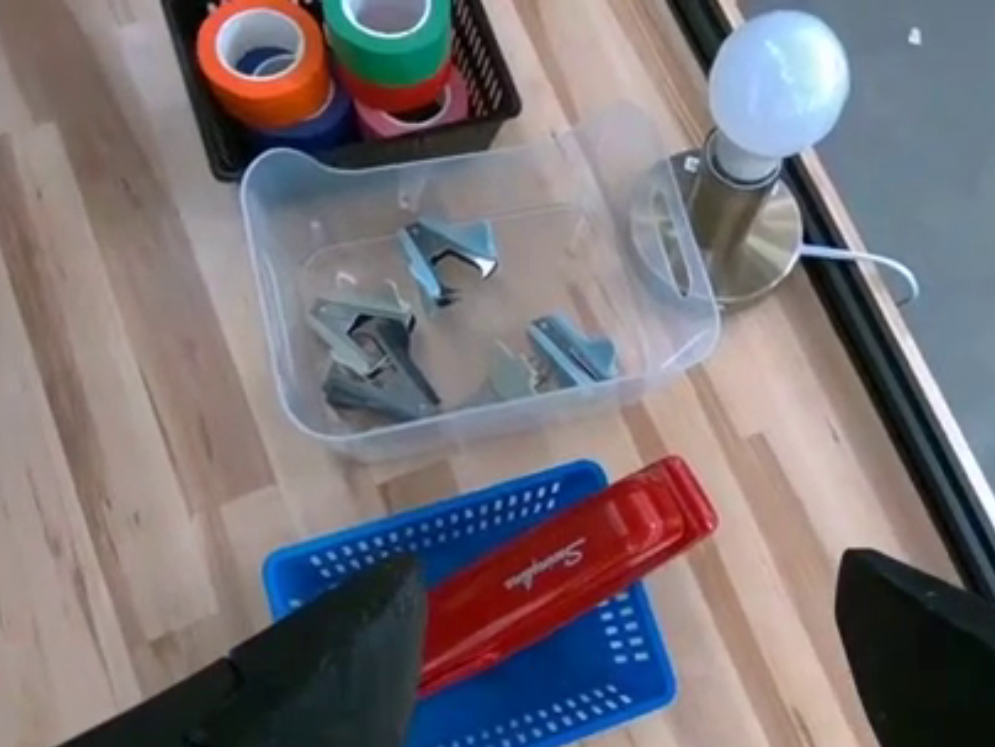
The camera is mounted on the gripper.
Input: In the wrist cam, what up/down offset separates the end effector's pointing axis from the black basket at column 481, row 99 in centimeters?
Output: up by 7.7
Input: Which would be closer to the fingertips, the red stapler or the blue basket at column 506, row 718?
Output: red stapler
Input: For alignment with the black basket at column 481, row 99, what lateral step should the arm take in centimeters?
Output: left by 6.2
